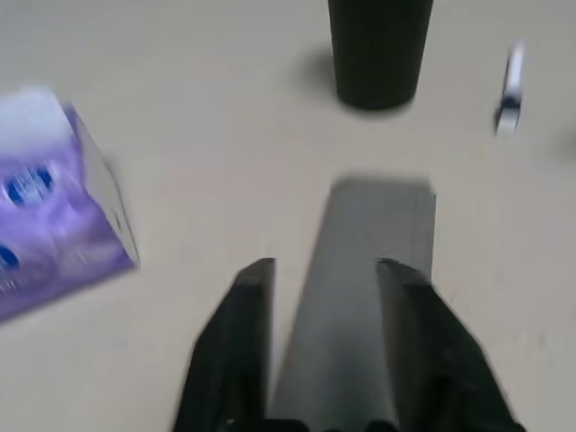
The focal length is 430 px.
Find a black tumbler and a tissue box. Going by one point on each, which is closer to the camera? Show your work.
Black tumbler: pixel (380, 24), depth ~ 25.9 cm
Tissue box: pixel (40, 230), depth ~ 20.3 cm
Comparison: 20.3 < 25.9
Closer: tissue box
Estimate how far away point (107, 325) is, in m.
0.225
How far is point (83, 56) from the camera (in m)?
0.433
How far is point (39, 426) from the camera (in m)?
0.195
